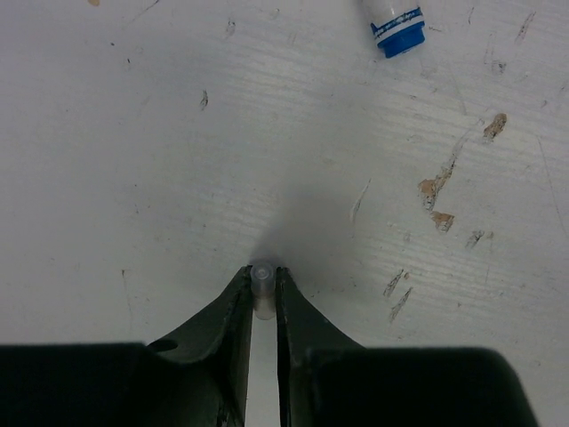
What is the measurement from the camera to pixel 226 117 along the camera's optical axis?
0.439 ft

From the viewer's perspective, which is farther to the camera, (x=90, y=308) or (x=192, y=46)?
(x=90, y=308)

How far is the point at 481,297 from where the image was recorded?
14.1 centimetres

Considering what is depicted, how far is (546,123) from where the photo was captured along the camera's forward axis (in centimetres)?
11.8

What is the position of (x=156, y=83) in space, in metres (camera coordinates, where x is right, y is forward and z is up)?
(-0.052, 0.133, 0.052)

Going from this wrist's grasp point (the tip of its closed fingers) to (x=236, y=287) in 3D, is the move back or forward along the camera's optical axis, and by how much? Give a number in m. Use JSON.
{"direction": "back", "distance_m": 0.033}

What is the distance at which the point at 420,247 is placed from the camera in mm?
138

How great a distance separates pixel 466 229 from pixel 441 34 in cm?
7.1

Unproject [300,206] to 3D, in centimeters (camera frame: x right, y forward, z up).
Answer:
(0.4, 14.0, 0.4)

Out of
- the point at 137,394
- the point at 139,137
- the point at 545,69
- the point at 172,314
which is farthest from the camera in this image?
the point at 172,314

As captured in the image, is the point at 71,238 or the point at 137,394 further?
the point at 71,238

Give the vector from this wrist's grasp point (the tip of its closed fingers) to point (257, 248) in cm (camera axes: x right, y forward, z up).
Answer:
(-0.6, 0.1, 1.1)

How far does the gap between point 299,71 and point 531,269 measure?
0.117 meters

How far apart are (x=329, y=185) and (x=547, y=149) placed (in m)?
0.078

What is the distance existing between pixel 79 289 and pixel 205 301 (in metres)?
0.065

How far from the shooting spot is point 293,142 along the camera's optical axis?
0.133 m

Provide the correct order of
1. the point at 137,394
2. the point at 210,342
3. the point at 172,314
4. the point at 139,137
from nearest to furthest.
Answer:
1. the point at 137,394
2. the point at 210,342
3. the point at 139,137
4. the point at 172,314

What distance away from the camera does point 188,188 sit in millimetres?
145

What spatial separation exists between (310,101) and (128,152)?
3.08 inches

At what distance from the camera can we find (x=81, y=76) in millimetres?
137

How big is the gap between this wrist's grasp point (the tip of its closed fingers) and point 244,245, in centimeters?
1.7

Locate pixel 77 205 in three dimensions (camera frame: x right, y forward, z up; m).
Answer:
(-0.096, 0.155, 0.005)

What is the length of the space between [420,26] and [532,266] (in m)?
0.099

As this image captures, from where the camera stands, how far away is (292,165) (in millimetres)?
136

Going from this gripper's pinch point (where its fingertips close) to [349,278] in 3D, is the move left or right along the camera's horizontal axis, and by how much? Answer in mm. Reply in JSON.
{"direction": "right", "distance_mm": 33}

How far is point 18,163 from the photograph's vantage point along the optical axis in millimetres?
153
